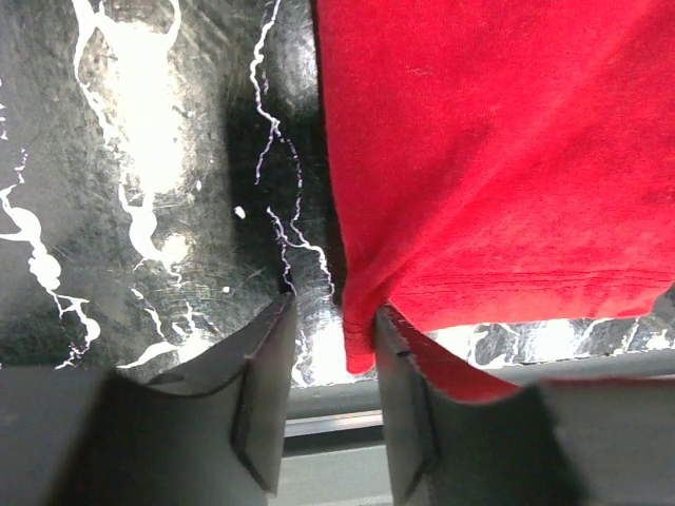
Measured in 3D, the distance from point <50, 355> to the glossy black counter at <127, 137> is 87 mm.
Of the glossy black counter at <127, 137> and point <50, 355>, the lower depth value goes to the glossy black counter at <127, 137>.
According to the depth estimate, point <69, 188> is 120 mm from the camera.
